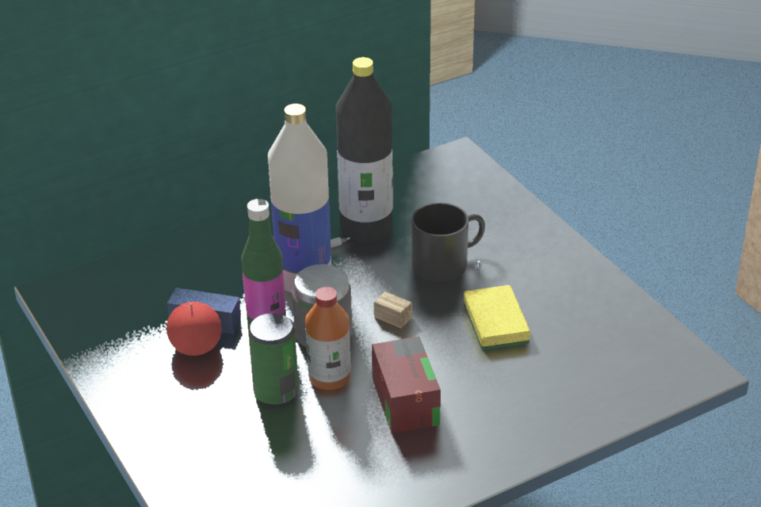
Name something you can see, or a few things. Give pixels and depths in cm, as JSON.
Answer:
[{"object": "mug", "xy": [441, 241], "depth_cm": 227.4}, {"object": "sponge", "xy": [496, 318], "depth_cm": 221.2}]

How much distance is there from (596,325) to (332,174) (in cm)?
70.4

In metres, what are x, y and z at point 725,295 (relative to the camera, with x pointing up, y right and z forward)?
(-0.104, 0.863, 3.681)

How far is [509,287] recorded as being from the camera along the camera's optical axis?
7.448 ft

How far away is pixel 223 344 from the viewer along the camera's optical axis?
220.8cm

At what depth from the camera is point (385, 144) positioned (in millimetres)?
2310

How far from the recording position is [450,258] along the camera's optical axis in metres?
2.30

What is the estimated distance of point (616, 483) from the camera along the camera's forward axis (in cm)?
317.6

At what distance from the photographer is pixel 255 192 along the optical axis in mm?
2666

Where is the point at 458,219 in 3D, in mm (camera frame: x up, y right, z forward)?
(55, 124, 2337)

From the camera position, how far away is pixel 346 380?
2134 mm

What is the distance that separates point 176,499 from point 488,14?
9.957 feet

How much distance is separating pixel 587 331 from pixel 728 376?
0.22 m

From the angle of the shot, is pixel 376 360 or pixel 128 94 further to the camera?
pixel 128 94

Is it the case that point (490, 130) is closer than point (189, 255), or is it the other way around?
point (189, 255)

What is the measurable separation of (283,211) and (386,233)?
256 mm

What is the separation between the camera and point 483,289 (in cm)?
226.6

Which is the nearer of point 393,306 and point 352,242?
point 393,306
